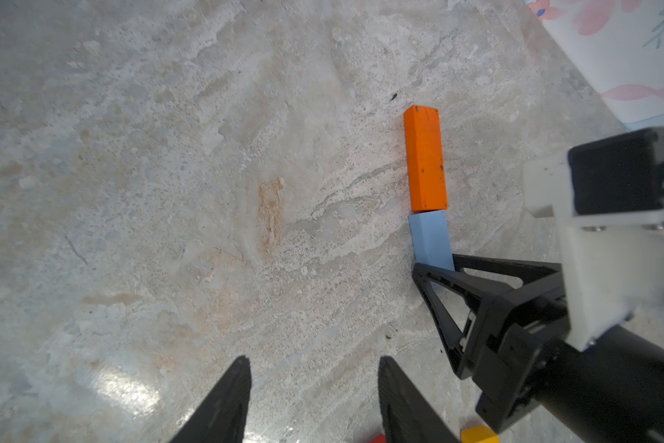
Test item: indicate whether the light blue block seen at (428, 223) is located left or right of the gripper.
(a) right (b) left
(a)
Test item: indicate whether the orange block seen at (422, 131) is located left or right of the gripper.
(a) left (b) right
(b)
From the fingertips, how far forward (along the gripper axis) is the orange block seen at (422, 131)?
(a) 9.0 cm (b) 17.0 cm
(b)
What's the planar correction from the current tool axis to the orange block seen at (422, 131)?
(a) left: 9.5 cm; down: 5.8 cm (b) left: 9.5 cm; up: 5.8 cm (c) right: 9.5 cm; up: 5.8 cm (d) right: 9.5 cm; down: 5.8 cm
(c)
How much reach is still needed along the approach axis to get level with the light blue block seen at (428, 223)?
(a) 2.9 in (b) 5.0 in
(b)
